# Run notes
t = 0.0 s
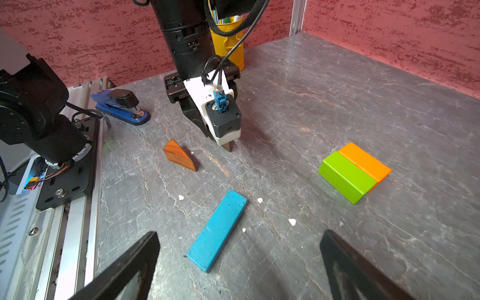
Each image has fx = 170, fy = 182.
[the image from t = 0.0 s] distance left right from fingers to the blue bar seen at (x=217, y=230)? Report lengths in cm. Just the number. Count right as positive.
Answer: -2.6
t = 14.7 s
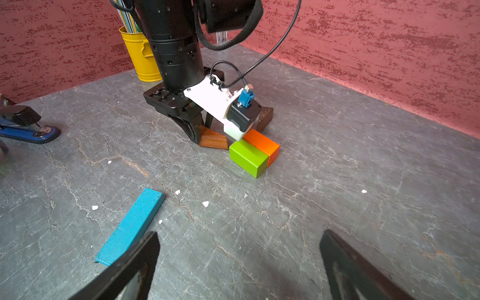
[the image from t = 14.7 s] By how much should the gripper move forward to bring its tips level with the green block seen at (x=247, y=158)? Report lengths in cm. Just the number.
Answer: 16.6
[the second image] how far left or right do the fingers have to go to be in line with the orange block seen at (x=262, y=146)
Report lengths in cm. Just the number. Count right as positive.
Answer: 3.9
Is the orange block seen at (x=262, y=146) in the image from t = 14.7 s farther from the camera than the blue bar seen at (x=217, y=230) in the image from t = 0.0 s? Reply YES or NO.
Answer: YES
